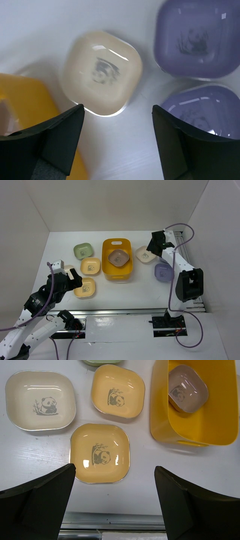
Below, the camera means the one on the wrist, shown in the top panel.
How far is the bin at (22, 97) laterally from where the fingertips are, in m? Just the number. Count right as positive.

-0.160

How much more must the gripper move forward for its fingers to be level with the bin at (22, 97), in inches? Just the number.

2.4

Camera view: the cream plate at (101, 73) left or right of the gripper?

left

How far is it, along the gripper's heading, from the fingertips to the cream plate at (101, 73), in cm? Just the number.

14.0

